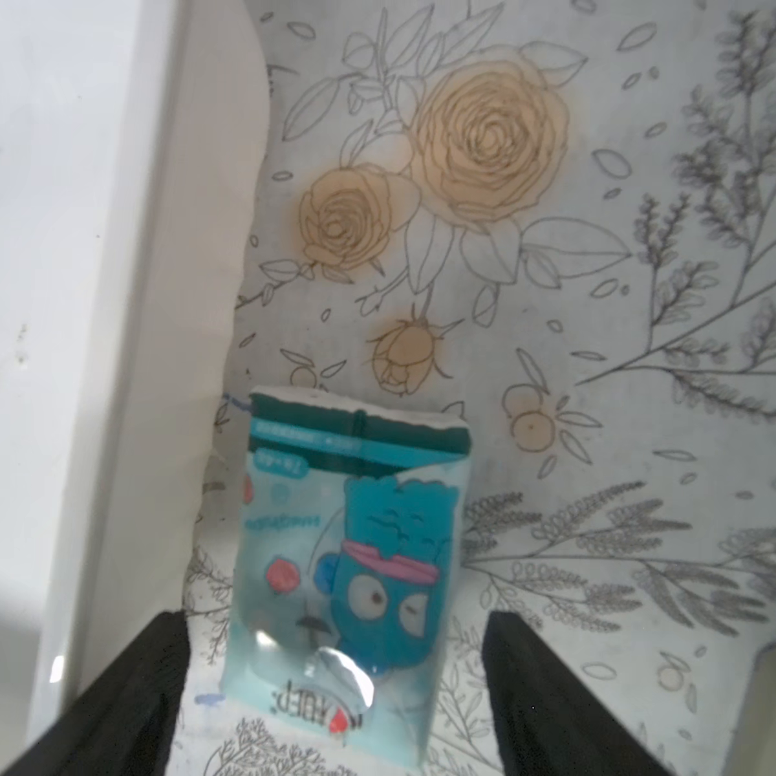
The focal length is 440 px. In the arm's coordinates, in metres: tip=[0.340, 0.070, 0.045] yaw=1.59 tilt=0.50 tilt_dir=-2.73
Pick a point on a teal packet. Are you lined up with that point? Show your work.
Teal packet: at (344, 538)
Where the gripper would land: (340, 630)
Offset right in the picture ≈ 0.000 m
Offset up in the picture ≈ 0.020 m
Picture right, in the arm's axes = (cos(yaw), sin(yaw)) = (cos(1.59), sin(1.59)) = (-0.019, 1.000)
Picture up, in the arm's axes = (-sin(yaw), cos(yaw)) = (-1.000, -0.019)
Move = offset right * picture right + offset up * picture up = 0.000 * (-0.019, 1.000) + 0.020 * (-1.000, -0.019) = (-0.020, 0.000) m
New position = tip + move = (0.340, 0.070) + (-0.020, 0.000) = (0.320, 0.070) m
Distance to move = sqrt((-0.020)^2 + 0.000^2) = 0.02000 m
Lined up (within 0.02 m)? 0.02000 >= 0.02, so no
